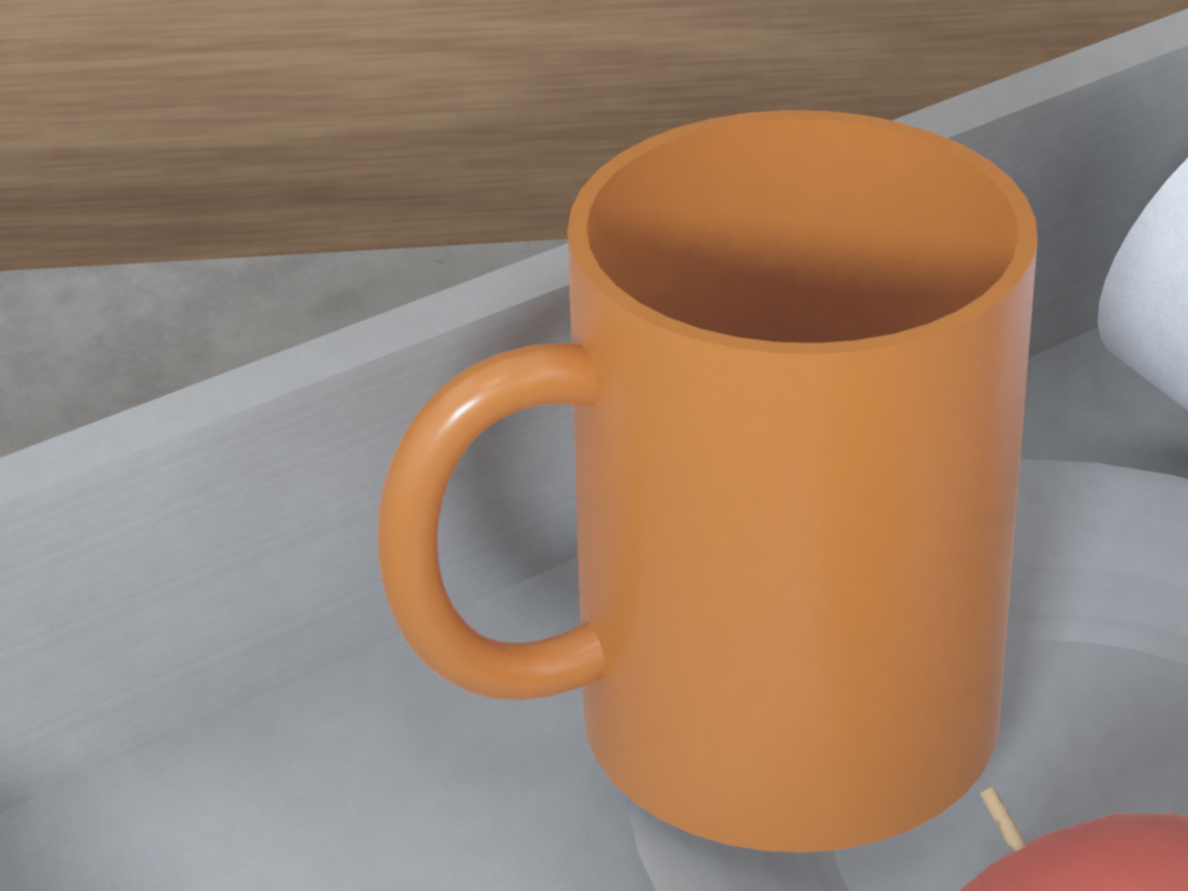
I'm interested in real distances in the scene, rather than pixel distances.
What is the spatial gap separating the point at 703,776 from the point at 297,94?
0.433 metres

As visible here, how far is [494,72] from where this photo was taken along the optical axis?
2.916ft

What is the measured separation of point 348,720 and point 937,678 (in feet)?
0.405

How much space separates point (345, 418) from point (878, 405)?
11.8 centimetres

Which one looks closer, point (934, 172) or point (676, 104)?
point (934, 172)

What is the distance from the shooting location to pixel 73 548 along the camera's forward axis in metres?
0.502

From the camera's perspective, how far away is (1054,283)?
0.639 meters

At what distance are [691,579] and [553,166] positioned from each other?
0.458 m

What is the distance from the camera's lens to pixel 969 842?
532 millimetres

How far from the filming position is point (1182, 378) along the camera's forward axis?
581 mm

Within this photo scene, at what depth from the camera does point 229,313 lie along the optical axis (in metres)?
0.650

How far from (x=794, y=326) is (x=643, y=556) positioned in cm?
6.8

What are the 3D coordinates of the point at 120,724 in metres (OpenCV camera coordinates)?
(-0.087, 0.051, 0.535)

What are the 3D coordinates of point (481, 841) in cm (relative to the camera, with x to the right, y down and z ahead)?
(-2.0, 7.2, 53.1)

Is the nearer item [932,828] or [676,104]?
[932,828]

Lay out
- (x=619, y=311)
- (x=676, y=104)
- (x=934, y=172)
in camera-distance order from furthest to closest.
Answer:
(x=676, y=104), (x=934, y=172), (x=619, y=311)

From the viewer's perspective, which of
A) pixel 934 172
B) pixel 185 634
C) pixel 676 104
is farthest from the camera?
pixel 676 104

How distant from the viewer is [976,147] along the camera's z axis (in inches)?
23.36

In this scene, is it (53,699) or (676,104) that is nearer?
(53,699)

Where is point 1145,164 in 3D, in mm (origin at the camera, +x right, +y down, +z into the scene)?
(120, -61, 634)

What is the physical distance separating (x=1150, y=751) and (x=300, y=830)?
16.1 cm

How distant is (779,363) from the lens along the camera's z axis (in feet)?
1.448

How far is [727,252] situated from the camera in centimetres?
51.2
